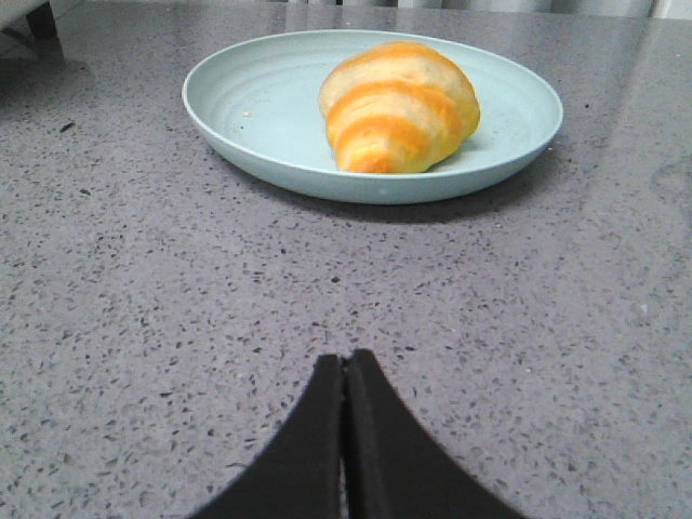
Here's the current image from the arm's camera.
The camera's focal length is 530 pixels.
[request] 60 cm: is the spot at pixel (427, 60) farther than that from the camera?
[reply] Nope.
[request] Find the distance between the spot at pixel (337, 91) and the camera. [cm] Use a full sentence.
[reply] Looking through the camera, the spot at pixel (337, 91) is about 27.2 cm away.
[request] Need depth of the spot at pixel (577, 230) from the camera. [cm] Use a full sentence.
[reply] From the viewpoint of this photo, the spot at pixel (577, 230) is 25.4 cm away.
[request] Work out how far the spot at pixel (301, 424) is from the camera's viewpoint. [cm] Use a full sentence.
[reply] Seen from the camera, the spot at pixel (301, 424) lies at a depth of 8.3 cm.
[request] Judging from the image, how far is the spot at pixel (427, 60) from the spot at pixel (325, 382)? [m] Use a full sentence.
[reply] The real-world distance between the spot at pixel (427, 60) and the spot at pixel (325, 382) is approximately 0.210 m.
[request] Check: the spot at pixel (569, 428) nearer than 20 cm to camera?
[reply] Yep.
